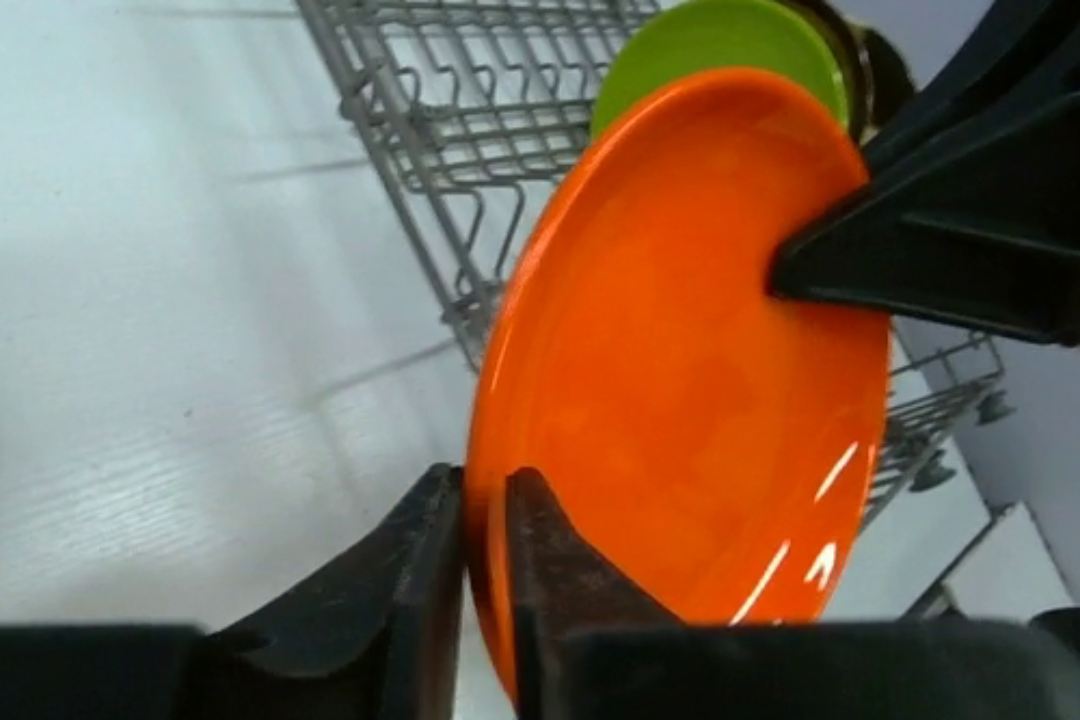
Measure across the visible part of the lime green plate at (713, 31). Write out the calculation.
Physical size ~ 12.8 cm
Opposite edges: (610, 66), (835, 60)
Size in the image = sqrt((835 - 610)**2 + (66 - 60)**2) = 225 px
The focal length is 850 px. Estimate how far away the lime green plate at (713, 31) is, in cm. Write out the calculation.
Distance = focal length * physical size / size in the image = 850 * 12.8 / 225 = 48.4 cm
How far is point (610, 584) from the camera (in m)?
0.090
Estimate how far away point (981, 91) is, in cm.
21.2
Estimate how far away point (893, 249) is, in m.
0.206
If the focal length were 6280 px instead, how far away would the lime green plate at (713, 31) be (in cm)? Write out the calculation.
Distance = focal length * physical size / size in the image = 6280 * 12.8 / 225 = 357.3 cm
